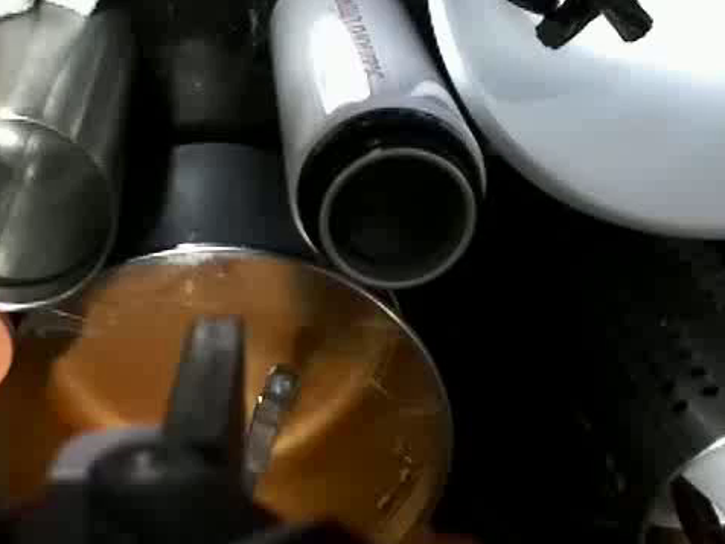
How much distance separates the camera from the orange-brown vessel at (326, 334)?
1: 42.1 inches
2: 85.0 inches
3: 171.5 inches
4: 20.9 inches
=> 4
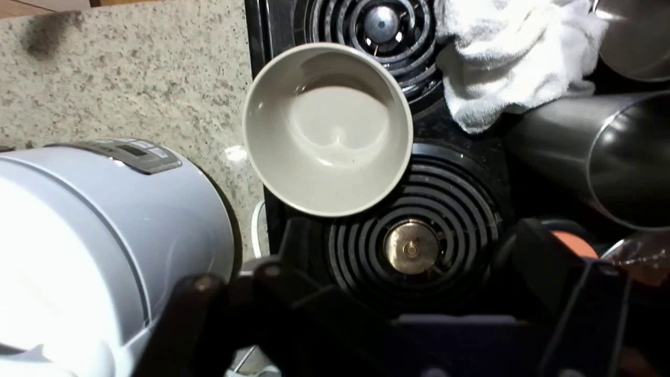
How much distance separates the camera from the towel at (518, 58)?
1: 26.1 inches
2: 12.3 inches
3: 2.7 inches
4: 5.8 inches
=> 2
